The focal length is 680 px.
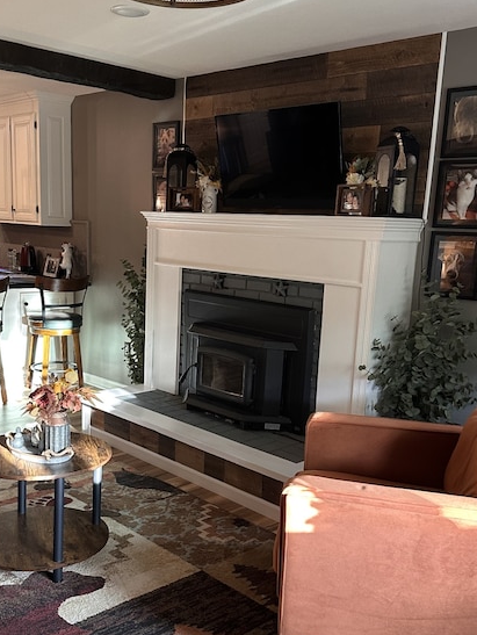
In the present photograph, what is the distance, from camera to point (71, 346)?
620 centimetres

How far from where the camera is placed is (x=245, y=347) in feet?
14.2

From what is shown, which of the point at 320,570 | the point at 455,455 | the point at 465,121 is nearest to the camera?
the point at 320,570

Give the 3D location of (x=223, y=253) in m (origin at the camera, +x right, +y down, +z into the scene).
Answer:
(-0.10, -0.41, 4.48)

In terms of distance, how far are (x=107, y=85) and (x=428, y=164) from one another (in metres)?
2.28

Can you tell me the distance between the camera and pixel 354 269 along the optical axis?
377 centimetres

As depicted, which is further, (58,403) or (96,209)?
(96,209)

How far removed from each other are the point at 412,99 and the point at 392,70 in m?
0.23

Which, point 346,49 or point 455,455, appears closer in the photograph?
point 455,455

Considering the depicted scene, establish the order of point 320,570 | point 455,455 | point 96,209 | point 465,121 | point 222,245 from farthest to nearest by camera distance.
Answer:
point 96,209
point 222,245
point 465,121
point 455,455
point 320,570

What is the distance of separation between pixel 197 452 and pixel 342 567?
77.6 inches

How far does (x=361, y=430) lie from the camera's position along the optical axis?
2.92m

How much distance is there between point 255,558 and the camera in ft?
10.1

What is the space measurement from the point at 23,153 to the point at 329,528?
4998 mm

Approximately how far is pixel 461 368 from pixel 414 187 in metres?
1.02

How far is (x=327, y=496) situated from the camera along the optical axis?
2.07 m

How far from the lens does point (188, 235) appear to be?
4.71 m

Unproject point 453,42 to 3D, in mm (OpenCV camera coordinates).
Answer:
(1111, -1422, 3686)

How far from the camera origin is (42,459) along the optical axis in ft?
9.02

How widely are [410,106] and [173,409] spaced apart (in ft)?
7.77

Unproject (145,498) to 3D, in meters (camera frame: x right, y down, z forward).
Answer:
(-0.52, 1.01, 3.70)

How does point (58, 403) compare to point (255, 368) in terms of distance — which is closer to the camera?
point (58, 403)

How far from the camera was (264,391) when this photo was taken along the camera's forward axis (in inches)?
166
